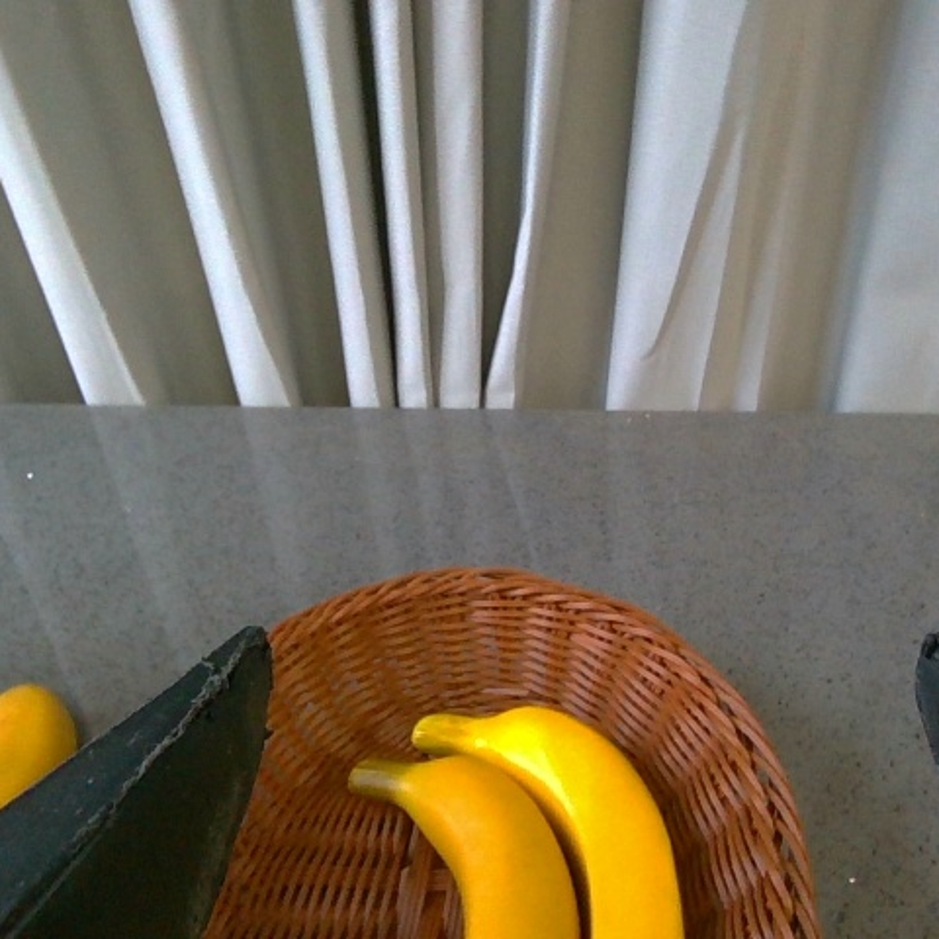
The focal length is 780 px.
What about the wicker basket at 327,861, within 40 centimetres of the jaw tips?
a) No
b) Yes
b
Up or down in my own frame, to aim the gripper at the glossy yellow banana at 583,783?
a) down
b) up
a
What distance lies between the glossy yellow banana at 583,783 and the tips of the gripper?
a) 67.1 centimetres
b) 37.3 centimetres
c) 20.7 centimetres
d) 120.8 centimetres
c
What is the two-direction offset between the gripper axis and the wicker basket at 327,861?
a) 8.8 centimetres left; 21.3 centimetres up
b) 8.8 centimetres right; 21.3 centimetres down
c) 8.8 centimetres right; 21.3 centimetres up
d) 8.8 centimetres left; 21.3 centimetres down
d
